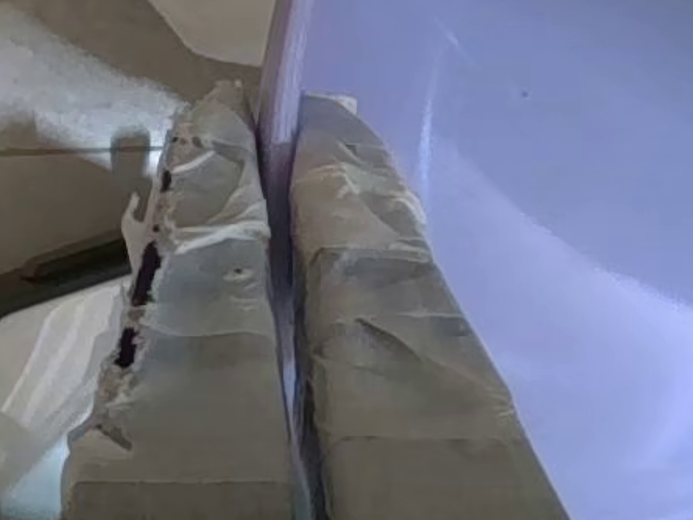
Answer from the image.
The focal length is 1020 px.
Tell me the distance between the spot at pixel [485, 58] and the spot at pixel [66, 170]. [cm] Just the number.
53.3

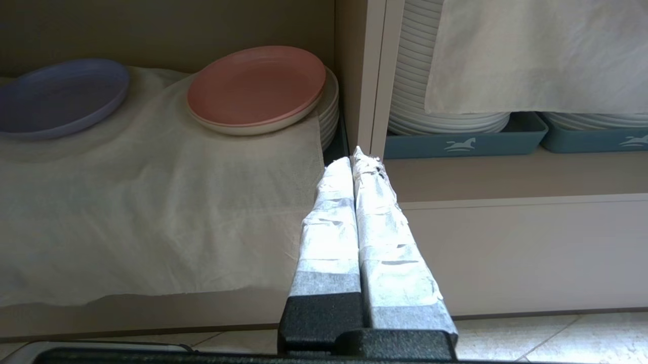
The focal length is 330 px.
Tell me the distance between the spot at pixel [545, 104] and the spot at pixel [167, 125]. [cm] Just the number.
49.6

